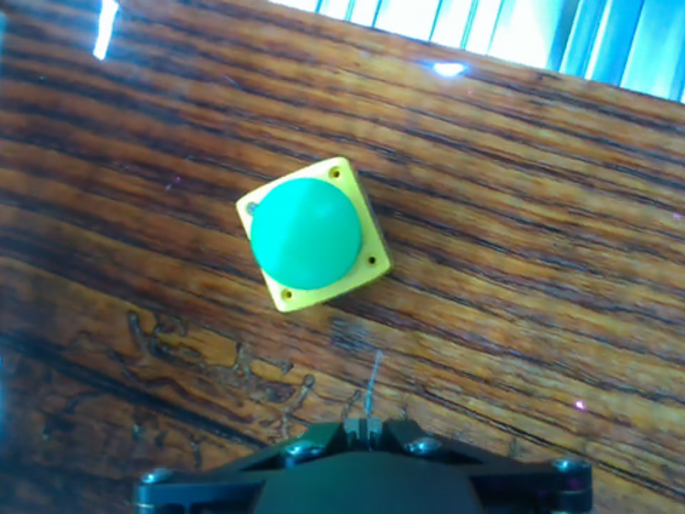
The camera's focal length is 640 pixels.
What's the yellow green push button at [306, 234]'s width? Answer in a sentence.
I'd put it at 58 millimetres.

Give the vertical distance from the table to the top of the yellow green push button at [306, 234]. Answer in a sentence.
Its top is 95 millimetres up.

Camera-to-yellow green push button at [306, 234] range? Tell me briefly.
Approximately 339 millimetres.

